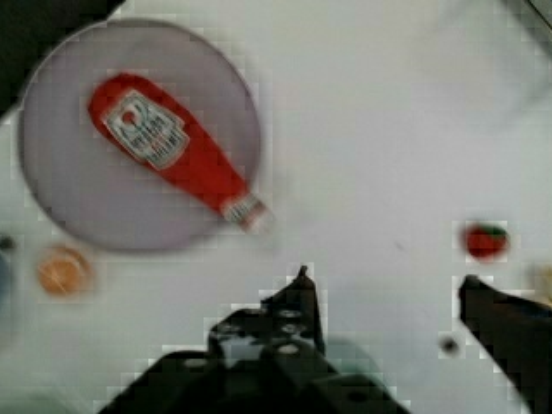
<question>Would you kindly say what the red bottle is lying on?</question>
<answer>The red bottle is lying on a greyish-purple plate.</answer>
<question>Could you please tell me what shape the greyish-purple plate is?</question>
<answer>Round, like a circle.</answer>
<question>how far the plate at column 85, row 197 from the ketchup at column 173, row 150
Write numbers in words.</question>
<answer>eleven centimetres</answer>
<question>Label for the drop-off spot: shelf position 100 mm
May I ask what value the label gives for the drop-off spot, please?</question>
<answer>The label gives the drop-off spot as shelf position 100 mm.</answer>
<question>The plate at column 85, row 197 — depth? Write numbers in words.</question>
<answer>fifty-seven centimetres</answer>
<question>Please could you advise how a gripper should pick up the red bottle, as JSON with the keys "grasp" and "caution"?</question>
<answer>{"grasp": "close the fingers across the narrower part of the body", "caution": "use gentle pressure so it is not squeezed"}</answer>
